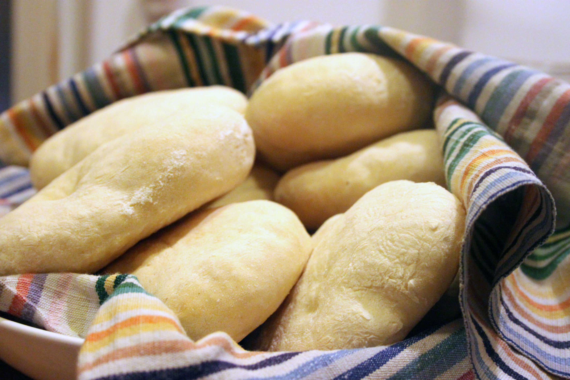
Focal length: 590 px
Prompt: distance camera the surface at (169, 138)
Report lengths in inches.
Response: Approximately 11.6 in.

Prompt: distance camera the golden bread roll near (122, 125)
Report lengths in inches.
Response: Approximately 14.2 in.

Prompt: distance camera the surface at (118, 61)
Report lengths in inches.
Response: Approximately 18.7 in.

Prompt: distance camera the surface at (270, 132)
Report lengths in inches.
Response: Approximately 14.0 in.

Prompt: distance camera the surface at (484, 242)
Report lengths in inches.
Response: Approximately 11.3 in.

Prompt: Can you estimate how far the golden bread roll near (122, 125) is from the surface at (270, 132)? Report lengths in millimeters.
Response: approx 91 mm

